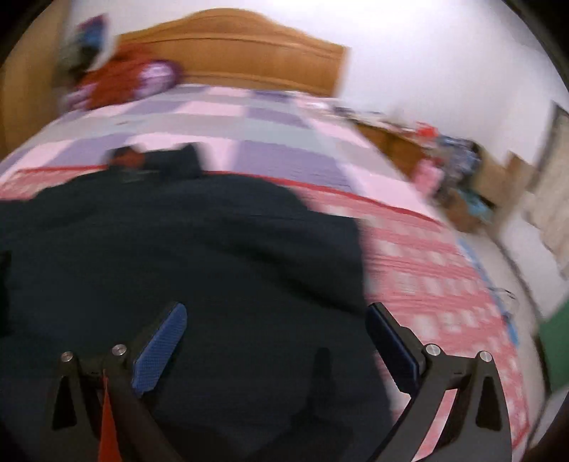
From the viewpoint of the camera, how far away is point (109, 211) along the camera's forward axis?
0.219 m

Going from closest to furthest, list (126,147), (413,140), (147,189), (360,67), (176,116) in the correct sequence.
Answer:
1. (147,189)
2. (126,147)
3. (176,116)
4. (360,67)
5. (413,140)

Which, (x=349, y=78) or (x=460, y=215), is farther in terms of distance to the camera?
(x=460, y=215)

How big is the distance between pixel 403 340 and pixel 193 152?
368mm

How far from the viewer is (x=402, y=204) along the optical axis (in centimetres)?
51.7

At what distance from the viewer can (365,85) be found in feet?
4.745

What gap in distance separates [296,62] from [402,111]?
1119mm

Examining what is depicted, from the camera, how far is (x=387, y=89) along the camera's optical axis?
4.802 ft

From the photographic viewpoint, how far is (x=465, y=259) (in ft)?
1.330

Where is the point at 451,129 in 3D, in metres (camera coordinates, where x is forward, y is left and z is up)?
(1.700, -2.017, 1.291)

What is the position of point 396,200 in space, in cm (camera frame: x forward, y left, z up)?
(52.3, -31.8, 10.8)

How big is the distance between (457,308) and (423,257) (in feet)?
0.408

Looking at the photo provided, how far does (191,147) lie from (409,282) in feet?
1.386

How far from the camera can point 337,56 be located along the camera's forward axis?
1274 mm

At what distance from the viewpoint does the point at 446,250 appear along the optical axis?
408 millimetres

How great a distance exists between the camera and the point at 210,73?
4.222 ft

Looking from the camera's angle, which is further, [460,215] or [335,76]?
[460,215]
